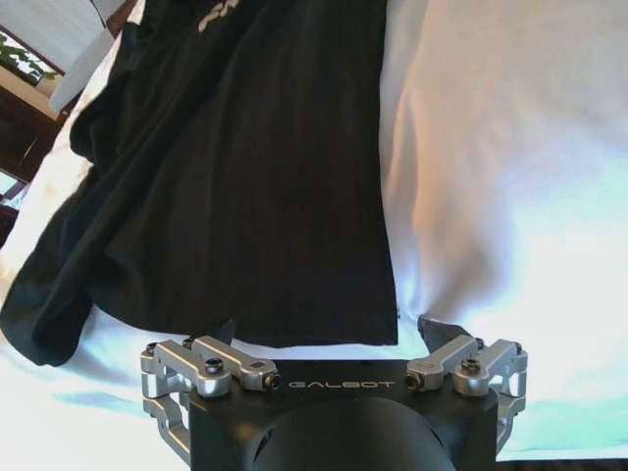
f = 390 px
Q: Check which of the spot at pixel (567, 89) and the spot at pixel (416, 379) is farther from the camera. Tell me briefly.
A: Farther: the spot at pixel (567, 89)
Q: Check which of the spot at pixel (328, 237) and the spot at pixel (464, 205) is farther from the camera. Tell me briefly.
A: Farther: the spot at pixel (328, 237)
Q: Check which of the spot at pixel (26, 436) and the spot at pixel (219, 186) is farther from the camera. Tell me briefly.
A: Farther: the spot at pixel (26, 436)
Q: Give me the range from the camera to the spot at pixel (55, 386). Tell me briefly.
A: Estimated at 36.5 cm.
